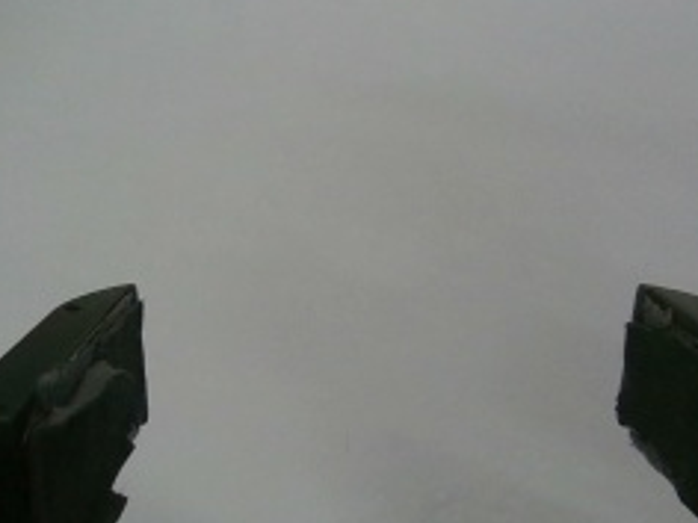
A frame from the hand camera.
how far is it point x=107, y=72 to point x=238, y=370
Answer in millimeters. 163 millimeters.
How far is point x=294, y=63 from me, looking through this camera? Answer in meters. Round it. 0.26 meters.
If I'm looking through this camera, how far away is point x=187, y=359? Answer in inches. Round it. 8 inches.
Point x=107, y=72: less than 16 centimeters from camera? No.
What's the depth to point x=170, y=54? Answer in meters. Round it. 0.28 meters.
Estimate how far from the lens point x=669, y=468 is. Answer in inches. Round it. 3 inches.
